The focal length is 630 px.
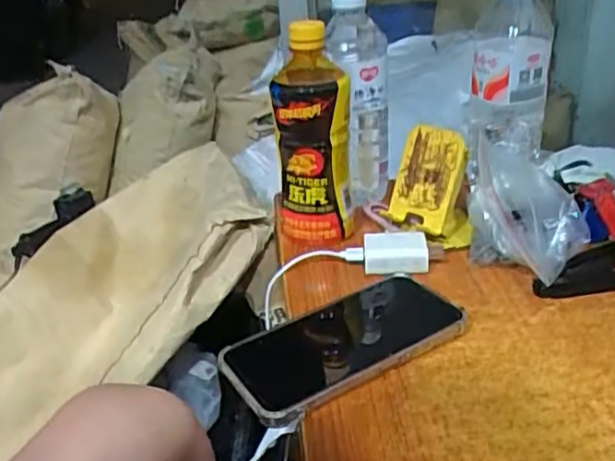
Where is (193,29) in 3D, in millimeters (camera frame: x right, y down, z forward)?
(-305, -538, 1683)

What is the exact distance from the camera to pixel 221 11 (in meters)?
1.87

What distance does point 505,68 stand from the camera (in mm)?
551

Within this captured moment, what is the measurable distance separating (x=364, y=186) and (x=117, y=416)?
37.8cm

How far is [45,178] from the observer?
1.36 meters

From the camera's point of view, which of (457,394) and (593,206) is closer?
(457,394)

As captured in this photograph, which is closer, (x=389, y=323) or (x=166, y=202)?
(x=389, y=323)

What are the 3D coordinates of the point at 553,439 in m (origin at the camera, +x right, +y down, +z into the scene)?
(0.143, 0.121, 0.365)

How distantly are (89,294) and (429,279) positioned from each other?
0.46 m

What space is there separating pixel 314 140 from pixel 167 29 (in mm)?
1645

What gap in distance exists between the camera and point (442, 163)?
0.55 meters

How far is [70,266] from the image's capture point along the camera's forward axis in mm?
779

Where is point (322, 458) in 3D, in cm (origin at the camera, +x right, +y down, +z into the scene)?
(0.9, 13.2, 36.5)

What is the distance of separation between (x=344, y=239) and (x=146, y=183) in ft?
1.18

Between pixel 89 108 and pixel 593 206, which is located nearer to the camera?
pixel 593 206

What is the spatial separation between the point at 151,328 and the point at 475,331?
37.2 cm

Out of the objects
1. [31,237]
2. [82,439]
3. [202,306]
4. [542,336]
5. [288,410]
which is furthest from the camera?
[31,237]

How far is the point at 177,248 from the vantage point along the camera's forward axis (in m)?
0.79

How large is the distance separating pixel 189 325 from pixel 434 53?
2.226 ft

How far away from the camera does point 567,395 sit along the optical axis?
0.39m

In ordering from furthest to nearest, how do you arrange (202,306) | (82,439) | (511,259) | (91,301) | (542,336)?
(91,301) → (202,306) → (511,259) → (542,336) → (82,439)

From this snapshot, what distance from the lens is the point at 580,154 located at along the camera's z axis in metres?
0.64

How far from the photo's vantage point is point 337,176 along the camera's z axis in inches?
21.58
